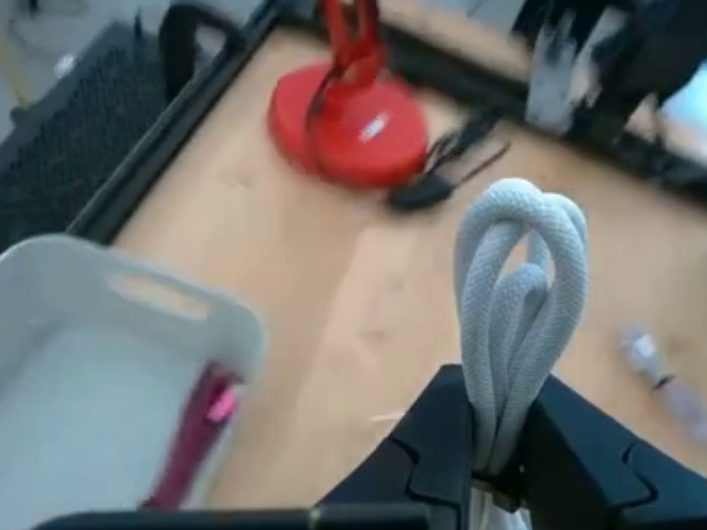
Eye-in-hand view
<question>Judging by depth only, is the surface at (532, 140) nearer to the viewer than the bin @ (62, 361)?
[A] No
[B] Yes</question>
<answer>[A] No</answer>
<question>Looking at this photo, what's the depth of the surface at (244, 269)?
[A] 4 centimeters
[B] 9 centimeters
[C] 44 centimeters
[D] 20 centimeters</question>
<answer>[C] 44 centimeters</answer>
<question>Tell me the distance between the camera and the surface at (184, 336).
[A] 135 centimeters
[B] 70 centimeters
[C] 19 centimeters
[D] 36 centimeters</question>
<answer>[D] 36 centimeters</answer>
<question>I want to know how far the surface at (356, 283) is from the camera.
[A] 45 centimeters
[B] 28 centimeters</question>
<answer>[A] 45 centimeters</answer>
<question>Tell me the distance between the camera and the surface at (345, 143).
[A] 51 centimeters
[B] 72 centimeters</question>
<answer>[A] 51 centimeters</answer>
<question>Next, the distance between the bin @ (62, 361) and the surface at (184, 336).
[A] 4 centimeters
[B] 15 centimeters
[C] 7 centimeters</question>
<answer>[C] 7 centimeters</answer>
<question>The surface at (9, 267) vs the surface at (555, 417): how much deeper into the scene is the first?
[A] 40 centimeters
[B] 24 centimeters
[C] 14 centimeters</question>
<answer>[B] 24 centimeters</answer>
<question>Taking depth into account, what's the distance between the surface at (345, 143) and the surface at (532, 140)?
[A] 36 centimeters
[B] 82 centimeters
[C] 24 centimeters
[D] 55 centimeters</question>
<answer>[C] 24 centimeters</answer>
